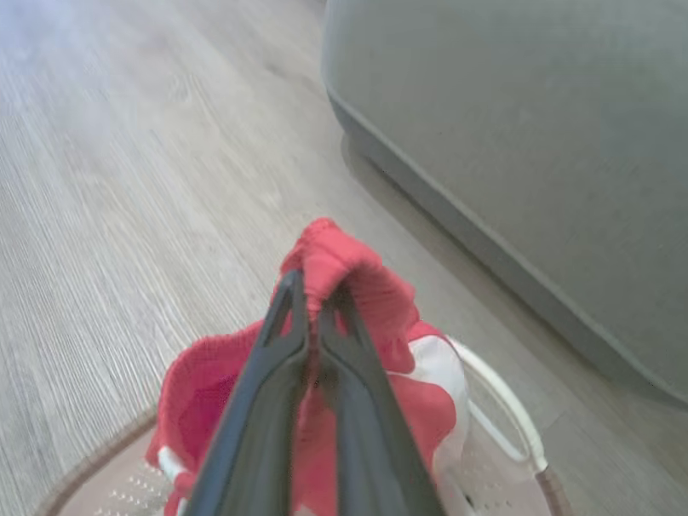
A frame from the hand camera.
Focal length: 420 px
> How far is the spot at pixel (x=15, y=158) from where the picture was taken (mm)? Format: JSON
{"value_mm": 529}
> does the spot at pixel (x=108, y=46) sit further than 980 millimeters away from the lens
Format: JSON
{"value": false}
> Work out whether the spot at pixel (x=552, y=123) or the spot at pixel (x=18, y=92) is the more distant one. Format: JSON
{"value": "spot at pixel (x=18, y=92)"}
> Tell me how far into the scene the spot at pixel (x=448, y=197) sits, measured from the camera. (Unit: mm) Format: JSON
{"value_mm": 434}
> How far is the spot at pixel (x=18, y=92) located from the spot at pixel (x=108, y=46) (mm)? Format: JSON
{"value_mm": 168}
